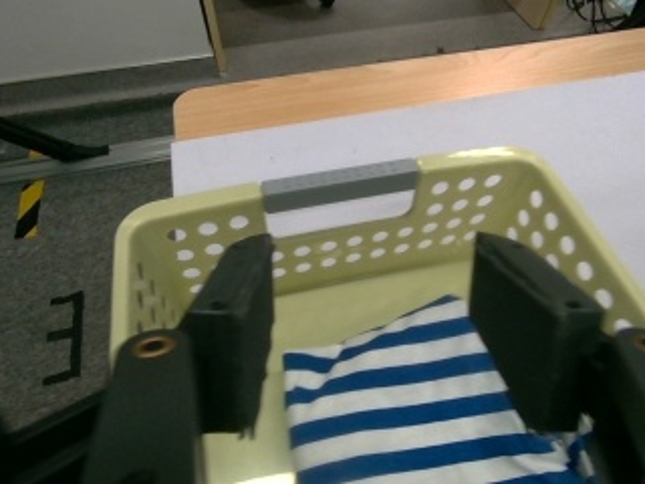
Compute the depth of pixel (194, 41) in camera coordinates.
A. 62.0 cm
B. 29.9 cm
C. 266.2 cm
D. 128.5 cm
D. 128.5 cm

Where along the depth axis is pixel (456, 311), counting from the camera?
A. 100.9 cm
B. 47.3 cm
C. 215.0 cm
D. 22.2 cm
D. 22.2 cm

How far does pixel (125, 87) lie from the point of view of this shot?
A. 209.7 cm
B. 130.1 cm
B. 130.1 cm

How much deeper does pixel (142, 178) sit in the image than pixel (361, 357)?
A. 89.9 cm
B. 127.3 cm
A. 89.9 cm

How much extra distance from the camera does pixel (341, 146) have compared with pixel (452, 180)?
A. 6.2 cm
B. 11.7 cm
B. 11.7 cm

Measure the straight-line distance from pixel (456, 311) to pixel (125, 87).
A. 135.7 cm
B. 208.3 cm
A. 135.7 cm

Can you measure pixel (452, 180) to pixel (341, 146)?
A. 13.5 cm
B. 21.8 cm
A. 13.5 cm

